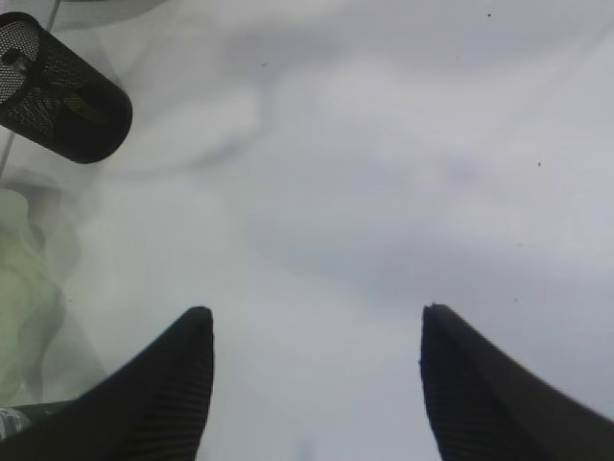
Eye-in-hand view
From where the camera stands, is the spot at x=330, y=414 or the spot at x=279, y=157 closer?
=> spot at x=330, y=414
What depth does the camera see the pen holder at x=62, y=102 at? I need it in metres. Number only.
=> 0.371
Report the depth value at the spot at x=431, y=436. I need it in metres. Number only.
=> 0.286
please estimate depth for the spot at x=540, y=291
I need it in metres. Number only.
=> 0.290
